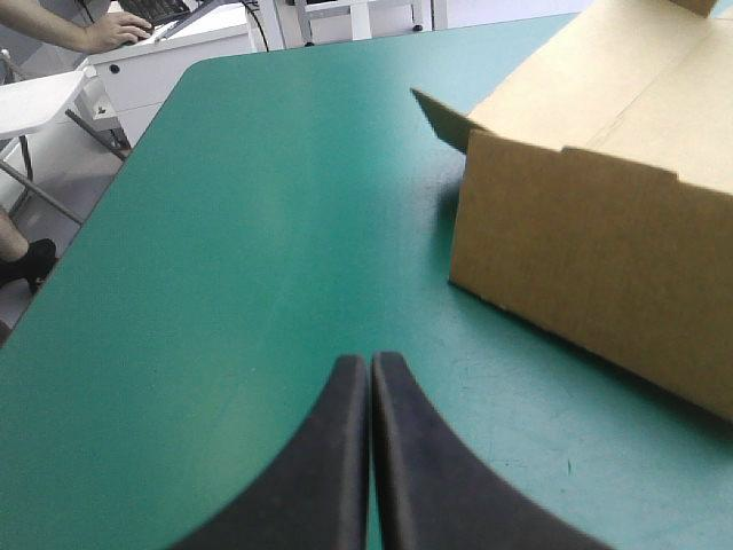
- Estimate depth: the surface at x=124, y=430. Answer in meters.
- Depth: 0.33 meters.
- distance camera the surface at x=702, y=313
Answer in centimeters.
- The depth is 26 centimeters.
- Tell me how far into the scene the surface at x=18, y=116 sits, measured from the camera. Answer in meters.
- Roughly 1.45 meters.
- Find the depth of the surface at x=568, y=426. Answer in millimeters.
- Its depth is about 292 millimeters.
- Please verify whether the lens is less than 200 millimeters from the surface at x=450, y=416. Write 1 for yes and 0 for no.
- 0
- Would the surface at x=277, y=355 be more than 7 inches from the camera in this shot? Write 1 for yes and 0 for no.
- 1
